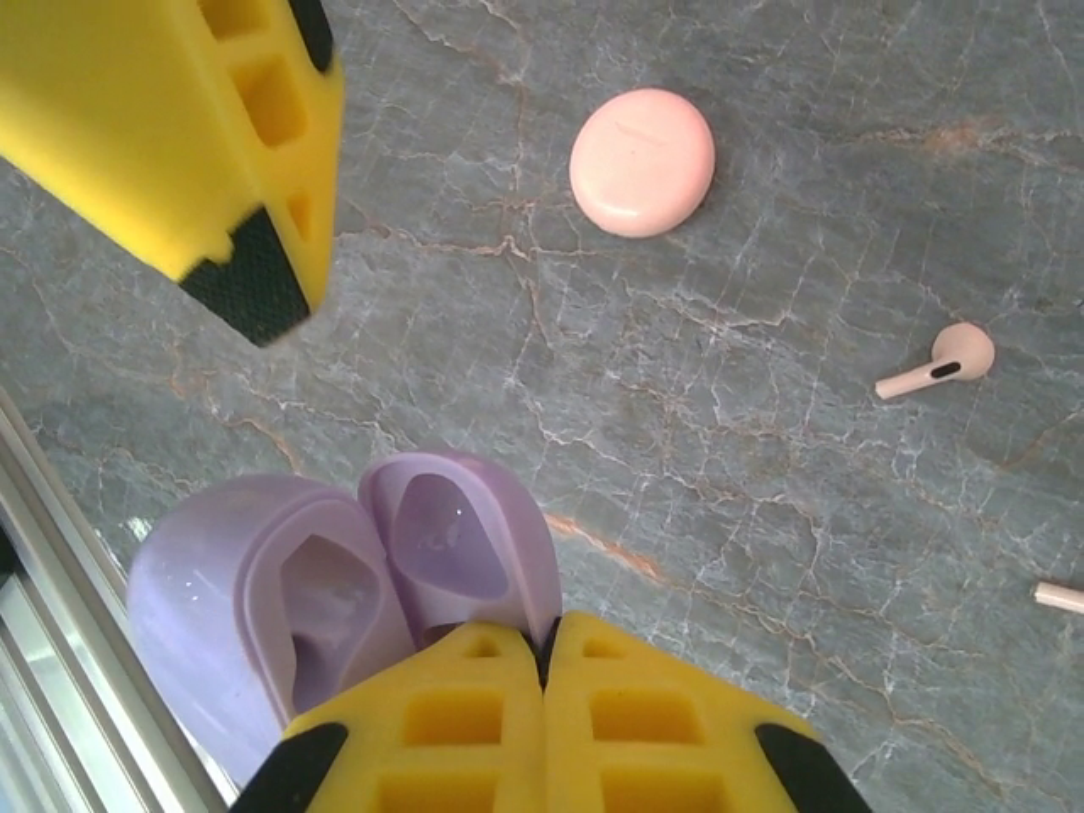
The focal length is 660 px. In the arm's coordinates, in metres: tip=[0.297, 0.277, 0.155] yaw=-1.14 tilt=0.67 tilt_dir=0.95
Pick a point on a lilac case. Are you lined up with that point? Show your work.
Lilac case: at (254, 593)
Spot straight below the gripper: (700, 549)
Error right in the image ≈ -0.018 m
Error up in the image ≈ 0.013 m, after correcting for the viewing angle (in raw pixels, the point is below the landing spot)
Image right, in the arm's axes = (cos(yaw), sin(yaw)) = (cos(-1.14), sin(-1.14)) = (0.418, -0.909)
Image up, in the arm's axes = (-sin(yaw), cos(yaw)) = (0.909, 0.418)
Move = error right × image right + error up × image up = -0.018 × (0.418, -0.909) + 0.013 × (0.909, 0.418) = (0.004, 0.022) m
New position = tip + move = (0.297, 0.277) + (0.004, 0.022) = (0.301, 0.299) m
Length of the move = √(0.004² + 0.022²) = 0.022 m
Lined up (within 0.02 m)? 0.022 ≥ 0.02, so no
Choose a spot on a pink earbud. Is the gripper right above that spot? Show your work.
Pink earbud: at (940, 361)
Spot straight below the gripper: (700, 549)
Error right in the image ≈ 0.072 m
Error up in the image ≈ 0.057 m
Image right, in the arm's axes = (cos(yaw), sin(yaw)) = (cos(-1.14), sin(-1.14)) = (0.418, -0.909)
Image up, in the arm's axes = (-sin(yaw), cos(yaw)) = (0.909, 0.418)
Move = error right × image right + error up × image up = 0.072 × (0.418, -0.909) + 0.057 × (0.909, 0.418) = (0.082, -0.042) m
New position = tip + move = (0.297, 0.277) + (0.082, -0.042) = (0.379, 0.235) m
Length of the move = √(0.082² + (-0.042)²) = 0.092 m
Lined up (within 0.02 m)? 0.092 ≥ 0.02, so no
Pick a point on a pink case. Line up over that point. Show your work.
Pink case: at (642, 161)
Spot straight below the gripper: (700, 549)
Error right in the image ≈ -0.012 m
Error up in the image ≈ 0.128 m
Image right, in the arm's axes = (cos(yaw), sin(yaw)) = (cos(-1.14), sin(-1.14)) = (0.418, -0.909)
Image up, in the arm's axes = (-sin(yaw), cos(yaw)) = (0.909, 0.418)
Move = error right × image right + error up × image up = -0.012 × (0.418, -0.909) + 0.128 × (0.909, 0.418) = (0.111, 0.064) m
New position = tip + move = (0.297, 0.277) + (0.111, 0.064) = (0.408, 0.341) m
Length of the move = √(0.111² + 0.064²) = 0.128 m
Lined up before moving (within 0.02 m)? 0.128 ≥ 0.02, so no
